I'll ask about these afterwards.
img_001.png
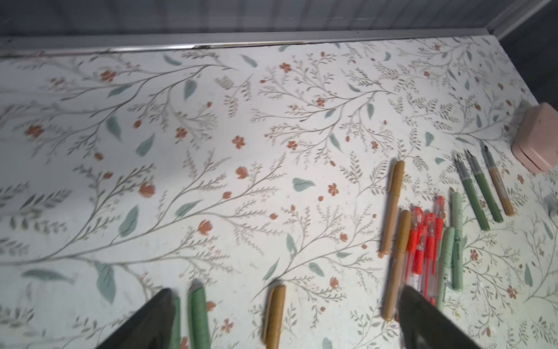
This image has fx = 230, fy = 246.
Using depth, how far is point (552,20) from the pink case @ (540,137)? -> Straight-line distance, point (552,20) to the pink case @ (540,137): 12.4 inches.
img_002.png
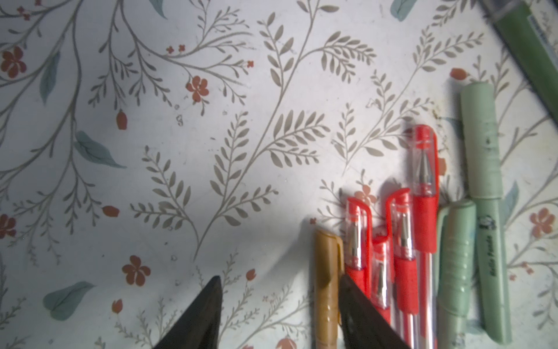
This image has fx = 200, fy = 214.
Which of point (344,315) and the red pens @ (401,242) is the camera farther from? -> In terms of distance to the camera, between point (344,315) and the red pens @ (401,242) the larger belongs to the red pens @ (401,242).
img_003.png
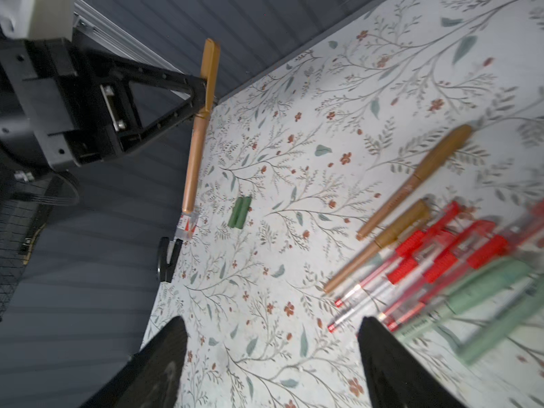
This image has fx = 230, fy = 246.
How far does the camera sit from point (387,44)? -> In camera coordinates, point (387,44) has a depth of 12.0 inches.
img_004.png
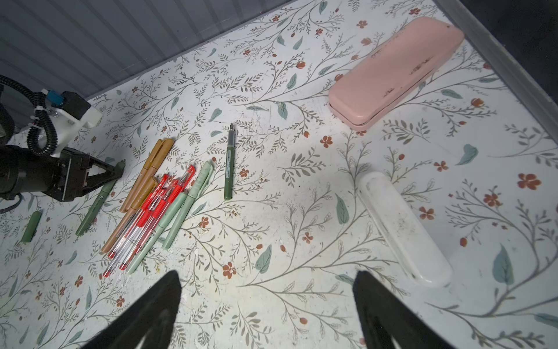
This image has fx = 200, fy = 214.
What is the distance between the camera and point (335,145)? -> The estimated depth of point (335,145) from the camera is 10.6 inches.
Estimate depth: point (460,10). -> In camera coordinates, point (460,10) has a depth of 12.4 inches.
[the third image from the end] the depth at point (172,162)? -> The depth of point (172,162) is 4.4 inches.
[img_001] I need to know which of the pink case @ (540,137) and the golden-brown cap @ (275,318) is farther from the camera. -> Between the pink case @ (540,137) and the golden-brown cap @ (275,318), the greater distance from the camera belongs to the pink case.
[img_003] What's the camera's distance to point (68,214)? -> The camera sees point (68,214) at a depth of 20.8 inches.
